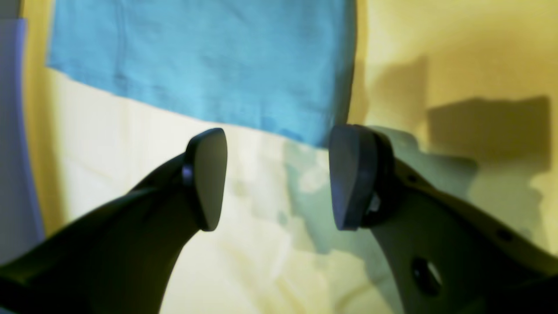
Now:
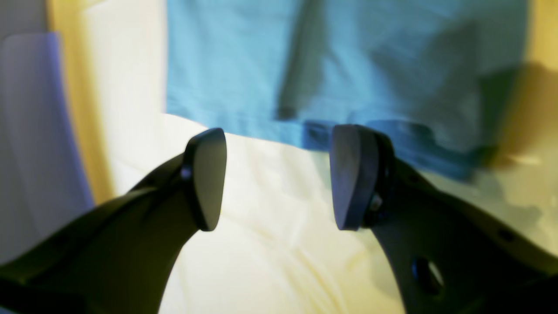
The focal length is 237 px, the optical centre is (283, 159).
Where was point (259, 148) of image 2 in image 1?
[245, 162]
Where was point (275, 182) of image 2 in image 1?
[260, 201]
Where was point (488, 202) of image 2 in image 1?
hidden
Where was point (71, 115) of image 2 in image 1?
[21, 105]
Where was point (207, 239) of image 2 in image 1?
hidden
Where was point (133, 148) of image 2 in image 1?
[92, 150]
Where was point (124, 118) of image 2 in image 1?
[85, 114]
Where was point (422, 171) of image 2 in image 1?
hidden
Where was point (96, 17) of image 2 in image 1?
out of view
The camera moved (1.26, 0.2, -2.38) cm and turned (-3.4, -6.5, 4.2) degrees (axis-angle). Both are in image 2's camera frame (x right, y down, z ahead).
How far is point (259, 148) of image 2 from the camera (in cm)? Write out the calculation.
In image 1: (245, 162)
Lens distortion: small
With the camera's turn undone = (245, 162) rotated by (3.4, 6.5, -4.2) degrees = (272, 150)
Parallax in x = 272 - 259 = 13 px
Pixels from centre = 272 - 283 = -11 px
Depth = (focal length * move right - pixels from centre * move ahead) / parallax = (237 * 1.26 - (-11) * (-2.38)) / 13 = (298.62 - 26.18) / 13 = 272.44 / 13 = 21.0 cm
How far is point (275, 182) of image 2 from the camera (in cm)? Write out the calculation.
In image 1: (260, 201)
Lens distortion: small
With the camera's turn undone = (260, 201) rotated by (3.4, 6.5, -4.2) degrees = (290, 187)
Parallax in x = 290 - 275 = 15 px
Pixels from centre = 290 - 283 = 7 px
Depth = (focal length * move right - pixels from centre * move ahead) / parallax = (237 * 1.26 - 7 * (-2.38)) / 15 = (298.62 - (-16.66)) / 15 = 315.28 / 15 = 21.0 cm
